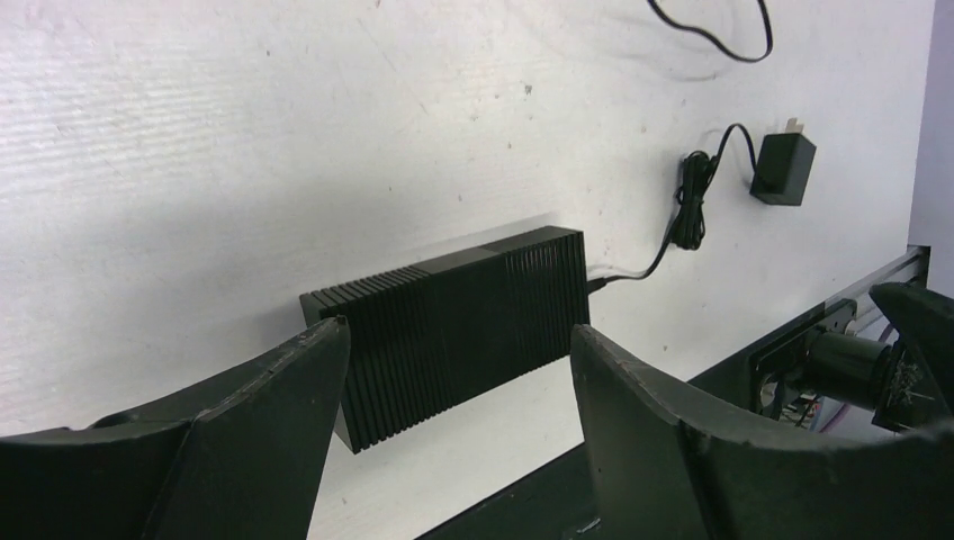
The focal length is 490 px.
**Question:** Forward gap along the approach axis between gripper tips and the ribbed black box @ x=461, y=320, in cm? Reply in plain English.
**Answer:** In the gripper's forward direction, the gap from the tips to the ribbed black box @ x=461, y=320 measures 4.3 centimetres.

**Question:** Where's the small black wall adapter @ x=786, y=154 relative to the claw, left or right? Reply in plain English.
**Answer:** The small black wall adapter @ x=786, y=154 is positioned to the gripper's right.

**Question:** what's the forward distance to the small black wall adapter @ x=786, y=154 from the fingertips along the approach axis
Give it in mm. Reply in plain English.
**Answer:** Along the gripper's pointing direction, the small black wall adapter @ x=786, y=154 lies ahead of the fingertips by 224 millimetres.

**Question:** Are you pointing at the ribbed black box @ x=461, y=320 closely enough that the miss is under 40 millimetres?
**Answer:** No.

